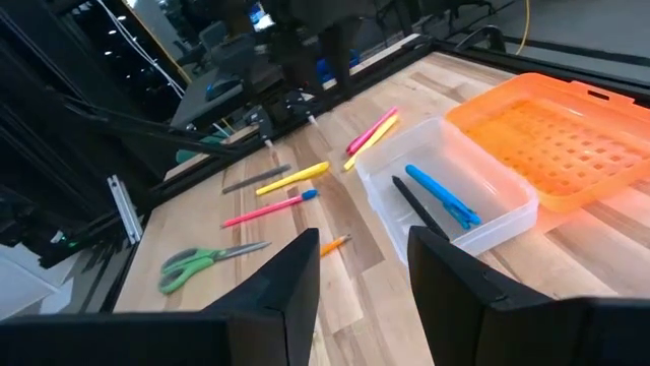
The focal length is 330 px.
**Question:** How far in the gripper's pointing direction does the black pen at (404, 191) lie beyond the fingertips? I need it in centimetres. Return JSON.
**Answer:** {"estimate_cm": 27.6}

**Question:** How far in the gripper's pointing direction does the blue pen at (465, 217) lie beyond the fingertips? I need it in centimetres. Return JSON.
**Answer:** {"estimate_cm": 19.8}

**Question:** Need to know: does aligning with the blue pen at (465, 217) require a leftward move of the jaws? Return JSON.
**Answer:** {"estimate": false}

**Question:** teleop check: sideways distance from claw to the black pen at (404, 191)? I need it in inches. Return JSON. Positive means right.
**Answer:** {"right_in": 3.1}

